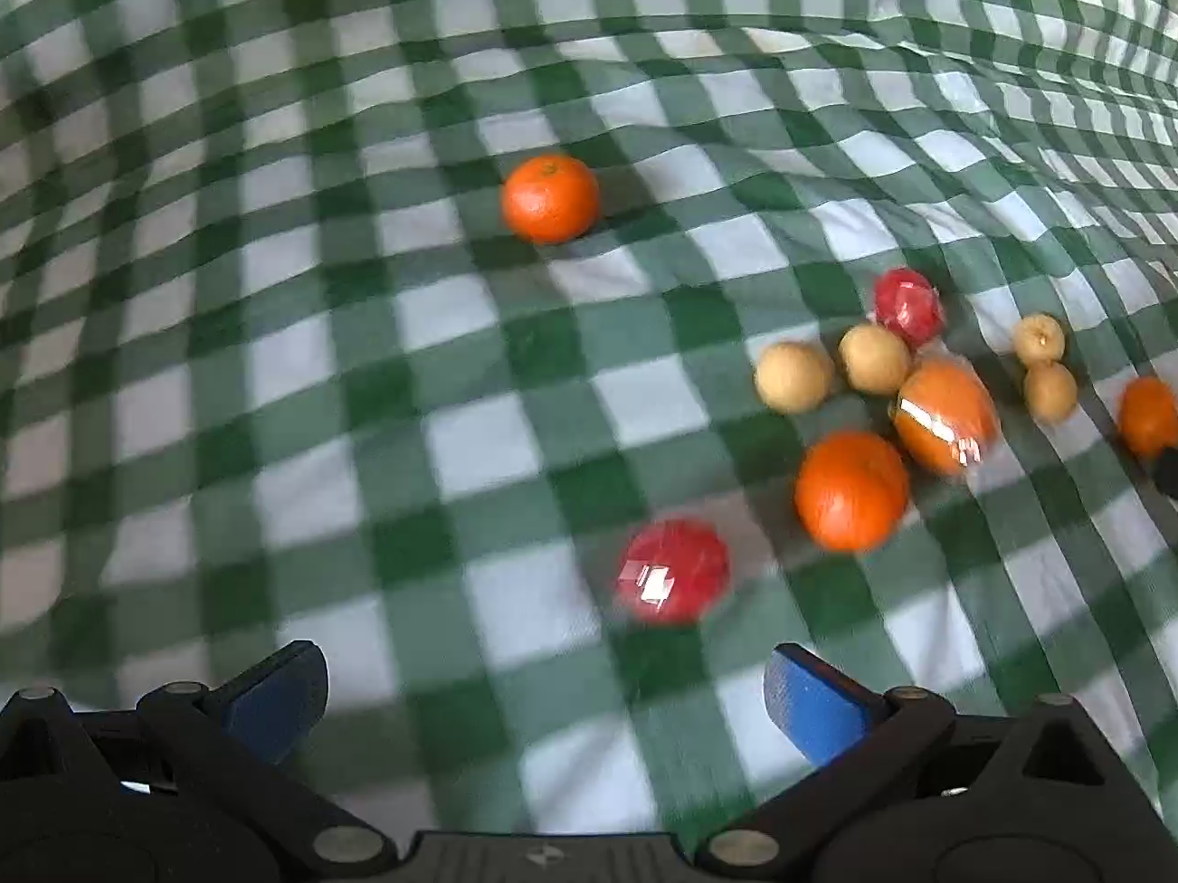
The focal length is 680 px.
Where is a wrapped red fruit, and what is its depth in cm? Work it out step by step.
Location: (673, 573)
Endpoints: (619, 569), (730, 569)
Size in pixels = 730 - 619 = 111 px
Actual size ≈ 3.1 cm
Depth = focal length × actual size / size in pixels = 680 × 3.1 / 111 = 19.0 cm
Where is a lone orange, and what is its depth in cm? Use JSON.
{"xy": [551, 197], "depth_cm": 23.9}
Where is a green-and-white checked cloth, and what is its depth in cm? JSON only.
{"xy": [479, 443], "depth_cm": 21.4}
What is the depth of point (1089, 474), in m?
0.21
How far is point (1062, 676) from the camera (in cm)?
17.3
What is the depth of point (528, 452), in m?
0.21
